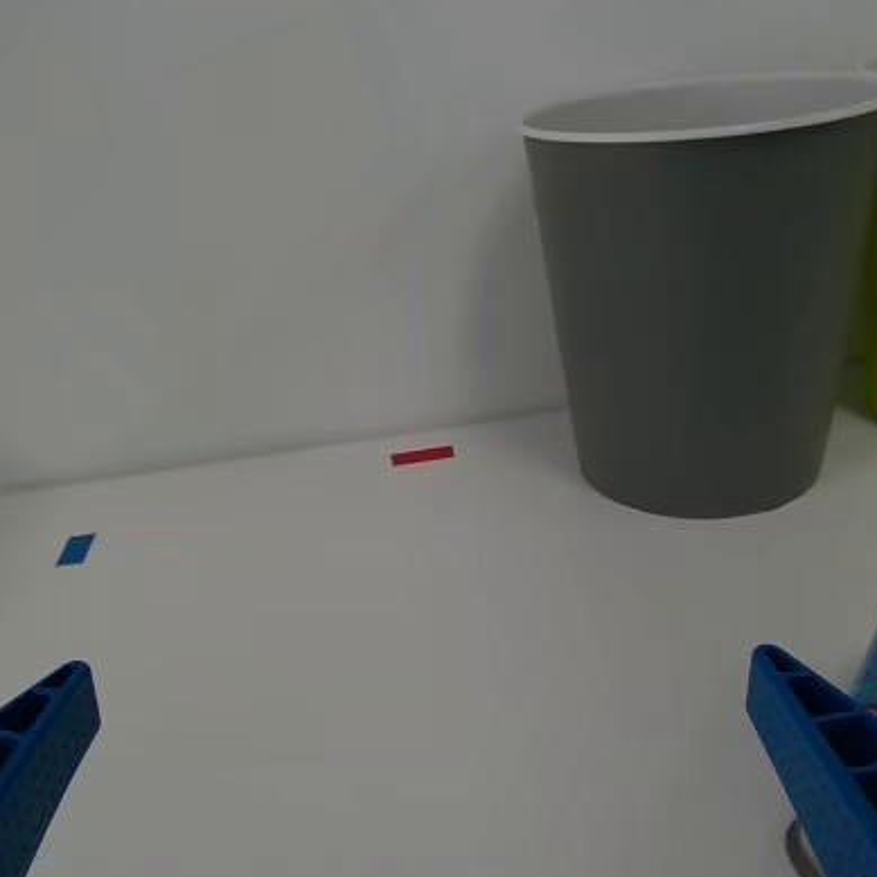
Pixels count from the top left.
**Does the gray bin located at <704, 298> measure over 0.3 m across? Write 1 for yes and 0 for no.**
0

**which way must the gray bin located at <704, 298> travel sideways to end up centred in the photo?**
left

